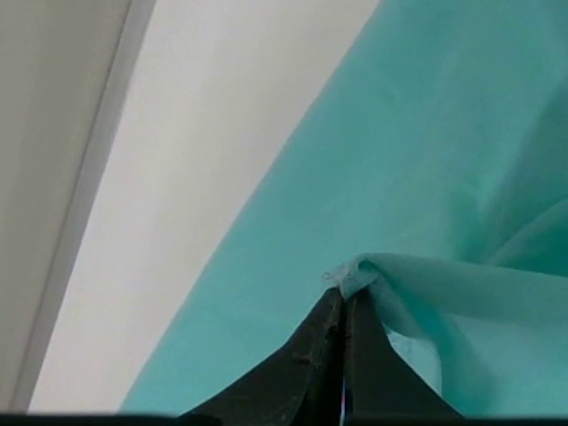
Operator: Which is nearer to us in this shot, pixel (x=397, y=385) or the shirt at (x=492, y=145)?
Robot: The closer one is pixel (x=397, y=385).
Operator: Which is nearer to us in this shot, pixel (x=368, y=20) or pixel (x=237, y=370)?
Robot: The closer one is pixel (x=368, y=20).
Operator: Which is nearer to us in this shot, pixel (x=440, y=183) or pixel (x=95, y=14)?
Robot: The closer one is pixel (x=440, y=183).
